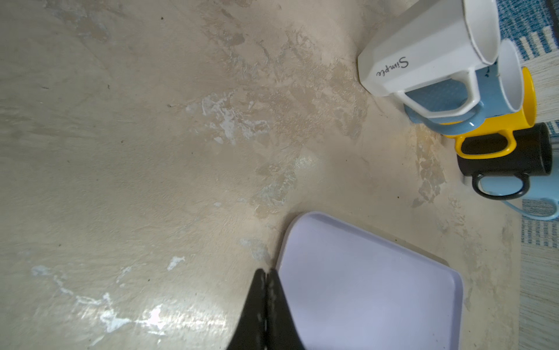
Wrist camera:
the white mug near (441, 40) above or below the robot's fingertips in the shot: above
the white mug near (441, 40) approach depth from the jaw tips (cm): 14
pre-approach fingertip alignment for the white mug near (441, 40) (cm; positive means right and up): [15, 11]
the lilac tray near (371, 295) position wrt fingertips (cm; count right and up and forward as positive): [13, -16, 9]
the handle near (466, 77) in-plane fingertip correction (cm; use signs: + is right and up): [18, 8]
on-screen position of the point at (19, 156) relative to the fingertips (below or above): above
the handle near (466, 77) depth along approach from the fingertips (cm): 13
